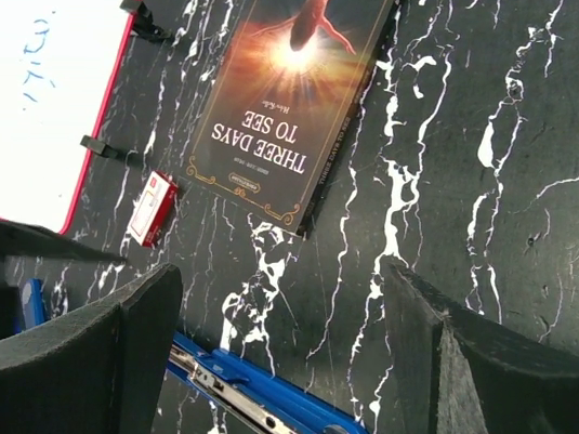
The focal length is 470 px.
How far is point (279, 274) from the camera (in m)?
0.35
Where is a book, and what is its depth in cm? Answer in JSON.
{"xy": [311, 34], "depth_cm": 36.9}
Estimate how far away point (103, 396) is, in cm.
9.3
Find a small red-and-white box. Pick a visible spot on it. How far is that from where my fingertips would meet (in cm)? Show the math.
Where the fingertips would meet: pixel (279, 273), depth ≈ 14.9 cm
Small red-and-white box: pixel (158, 196), depth ≈ 46.1 cm
Forward = object depth − fingertip depth = 46.1 − 14.9 = 31.2 cm
Right of the fingertips ≈ -13.5 cm
Down from the fingertips ≈ -3.9 cm
Total distance = √(forward² + right² + down²) = √(31.2² + (-13.5)² + (-3.9)²) = 34.2 cm
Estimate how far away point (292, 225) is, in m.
0.34
